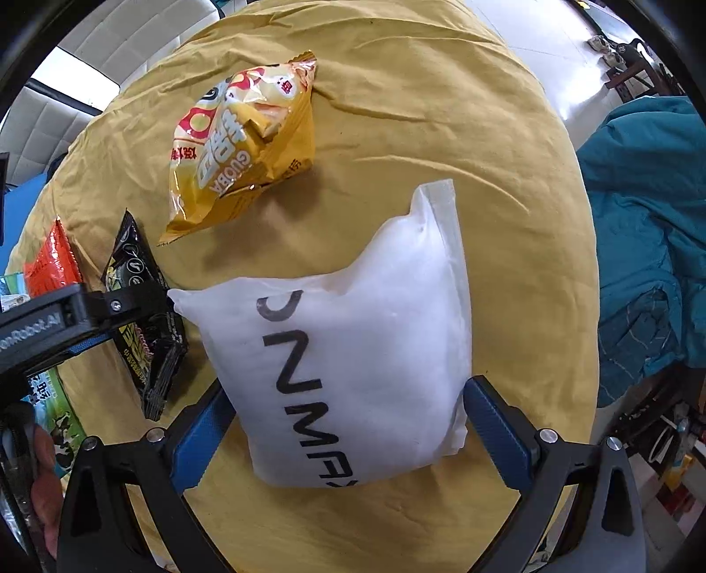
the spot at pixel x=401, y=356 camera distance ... 8.5 cm
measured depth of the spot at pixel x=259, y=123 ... 7.7 cm
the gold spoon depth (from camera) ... not in frame
